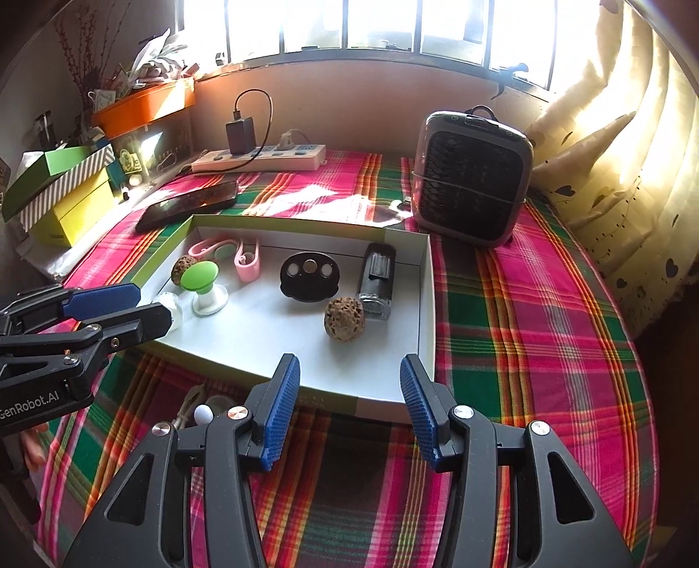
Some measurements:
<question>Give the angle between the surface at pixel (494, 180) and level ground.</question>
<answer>83 deg.</answer>
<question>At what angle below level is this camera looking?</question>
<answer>45 deg.</answer>
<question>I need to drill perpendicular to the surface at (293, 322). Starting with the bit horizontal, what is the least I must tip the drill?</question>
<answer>89 deg.</answer>
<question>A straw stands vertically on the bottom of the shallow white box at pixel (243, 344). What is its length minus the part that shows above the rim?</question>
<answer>3 cm.</answer>
